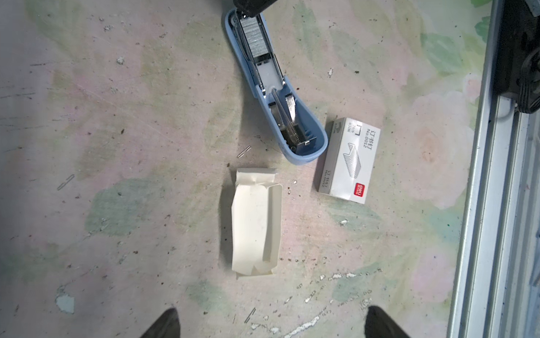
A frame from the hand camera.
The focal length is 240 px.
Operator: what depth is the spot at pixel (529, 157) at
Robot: Its depth is about 239 mm.
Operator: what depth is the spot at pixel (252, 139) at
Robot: Its depth is about 179 mm.
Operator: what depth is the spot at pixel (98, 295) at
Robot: Its depth is about 156 mm.
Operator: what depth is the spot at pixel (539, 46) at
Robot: Its depth is about 219 mm.
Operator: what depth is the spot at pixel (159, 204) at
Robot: Its depth is about 164 mm.
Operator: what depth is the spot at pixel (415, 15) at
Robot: Its depth is about 210 mm.
